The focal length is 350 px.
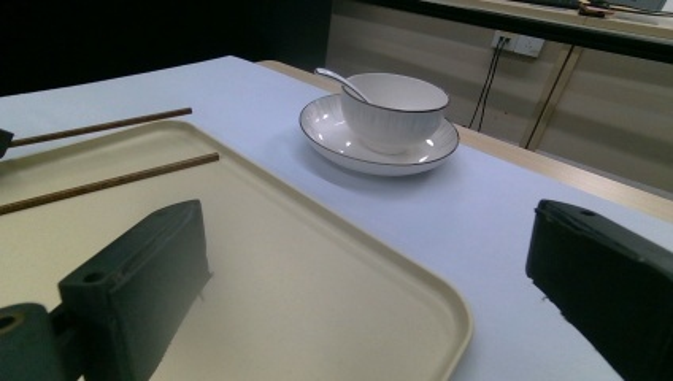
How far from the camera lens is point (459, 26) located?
1542 mm

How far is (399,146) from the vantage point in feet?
1.184

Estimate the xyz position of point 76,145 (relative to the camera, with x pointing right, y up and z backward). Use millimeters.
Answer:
(-255, 44, -337)

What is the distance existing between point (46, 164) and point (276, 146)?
8.59 inches

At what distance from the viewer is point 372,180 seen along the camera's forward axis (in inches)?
14.07

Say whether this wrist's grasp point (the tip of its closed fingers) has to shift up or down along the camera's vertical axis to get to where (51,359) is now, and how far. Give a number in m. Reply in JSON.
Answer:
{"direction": "down", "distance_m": 0.018}

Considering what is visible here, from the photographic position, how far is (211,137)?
14.45 inches

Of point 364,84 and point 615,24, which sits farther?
point 615,24

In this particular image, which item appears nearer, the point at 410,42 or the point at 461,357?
the point at 461,357

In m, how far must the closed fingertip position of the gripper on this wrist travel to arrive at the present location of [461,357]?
0.152

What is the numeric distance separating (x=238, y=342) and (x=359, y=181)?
0.643ft

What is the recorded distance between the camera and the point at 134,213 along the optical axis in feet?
0.927

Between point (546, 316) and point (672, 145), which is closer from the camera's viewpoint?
point (546, 316)

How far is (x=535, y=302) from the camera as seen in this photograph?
0.247m

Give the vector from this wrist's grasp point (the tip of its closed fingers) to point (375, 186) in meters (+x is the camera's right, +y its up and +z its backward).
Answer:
(0.031, 0.010, -0.235)

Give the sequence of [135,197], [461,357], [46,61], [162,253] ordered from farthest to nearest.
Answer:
[46,61] > [135,197] > [461,357] > [162,253]

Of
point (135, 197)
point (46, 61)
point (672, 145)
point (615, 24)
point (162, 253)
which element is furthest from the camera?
point (672, 145)

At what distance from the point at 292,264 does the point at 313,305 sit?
0.038m

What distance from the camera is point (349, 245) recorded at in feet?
0.895

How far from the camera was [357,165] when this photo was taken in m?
0.339

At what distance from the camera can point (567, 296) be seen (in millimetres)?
79

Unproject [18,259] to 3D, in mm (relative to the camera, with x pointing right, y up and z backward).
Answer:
(-219, -48, -237)

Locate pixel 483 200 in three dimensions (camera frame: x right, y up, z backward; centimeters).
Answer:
(14.7, -1.1, -34.4)

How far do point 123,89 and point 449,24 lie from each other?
1.485 metres

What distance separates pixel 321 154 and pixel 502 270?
196 millimetres

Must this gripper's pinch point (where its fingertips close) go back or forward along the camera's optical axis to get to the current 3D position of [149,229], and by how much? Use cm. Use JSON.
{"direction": "back", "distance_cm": 4.0}

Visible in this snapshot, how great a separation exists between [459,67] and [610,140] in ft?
2.251
